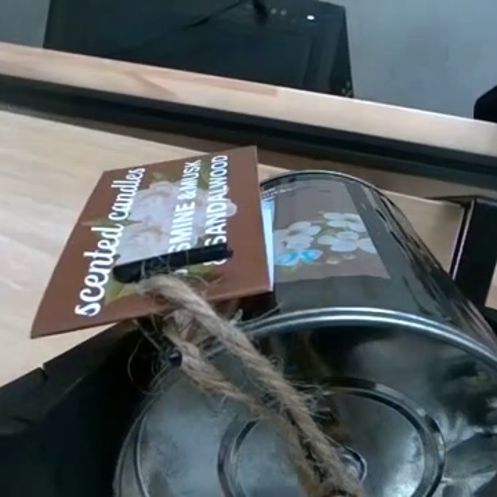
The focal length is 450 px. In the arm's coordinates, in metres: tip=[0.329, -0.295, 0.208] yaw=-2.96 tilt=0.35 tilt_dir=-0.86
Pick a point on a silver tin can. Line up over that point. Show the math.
Silver tin can: at (385, 347)
Going straight down, the gripper lands at: (326, 325)
Gap right in the image ≈ 0.012 m
Gap up in the image ≈ 0.006 m, after correcting for the viewing angle (in raw pixels, the point is below the landing spot)
Image right, in the arm's axes = (cos(yaw), sin(yaw)) = (cos(-2.96), sin(-2.96)) = (-0.984, -0.181)
Image up, in the arm's axes = (-sin(yaw), cos(yaw)) = (0.181, -0.984)
Move = gap right × image right + gap up × image up = 0.012 × (-0.984, -0.181) + 0.006 × (0.181, -0.984) = (-0.011, -0.008) m
Target = tip + move = (0.329, -0.295) + (-0.011, -0.008) = (0.318, -0.303) m
Distance to move = √((-0.011)² + (-0.008)²) = 0.014 m
Lined up before moving (within 0.02 m)? 0.014 < 0.02, so yes
